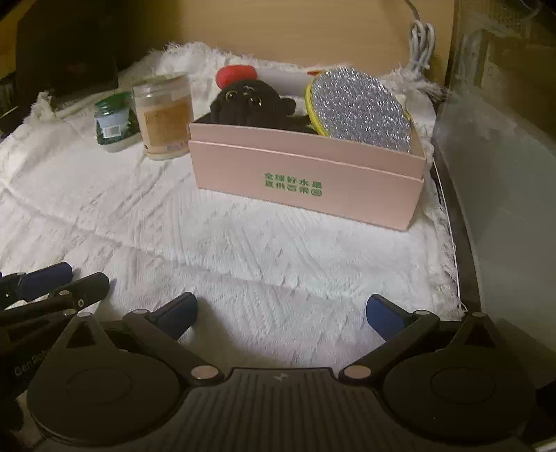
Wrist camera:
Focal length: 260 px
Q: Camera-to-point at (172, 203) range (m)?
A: 0.200 meters
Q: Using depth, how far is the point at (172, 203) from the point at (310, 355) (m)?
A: 0.160 meters
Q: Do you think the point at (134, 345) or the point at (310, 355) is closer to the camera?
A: the point at (134, 345)
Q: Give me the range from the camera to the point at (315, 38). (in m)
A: 0.312 meters
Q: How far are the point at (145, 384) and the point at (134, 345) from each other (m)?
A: 0.028 meters
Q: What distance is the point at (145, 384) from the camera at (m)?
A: 0.047 meters
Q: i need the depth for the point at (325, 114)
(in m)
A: 0.172 meters
